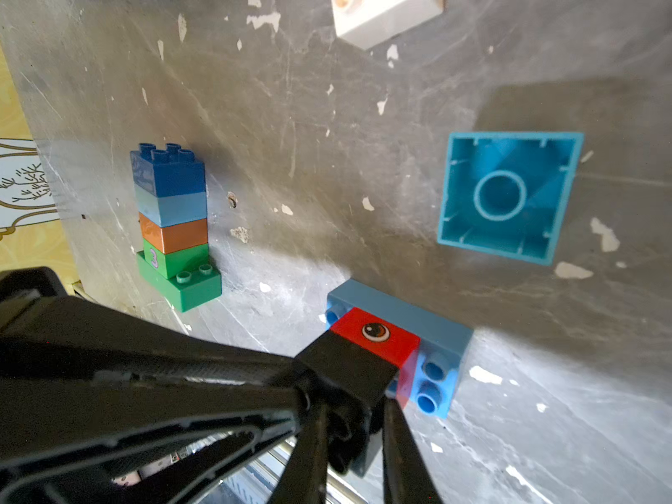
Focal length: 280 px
Report the horizontal and vertical correction that brings the gripper in line with the black brick at <348, 371>.
Answer: 0.1 centimeters left and 1.7 centimeters up
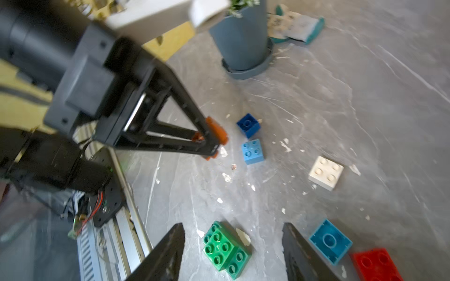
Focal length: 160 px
Report the horizontal and vertical correction that brings the gripper in line with the teal brick at <330, 240>.
Answer: 11.2 centimeters right and 8.6 centimeters down
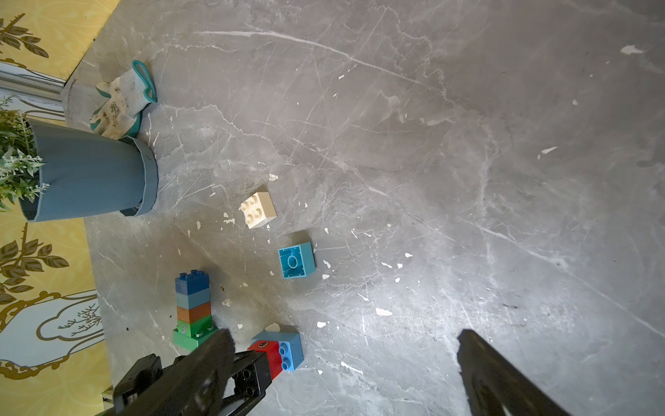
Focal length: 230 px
Report the horizontal and vertical correction that brings the gripper in line with the red brick at <268, 351>.
Answer: 7.9 centimeters left and 15.6 centimeters down
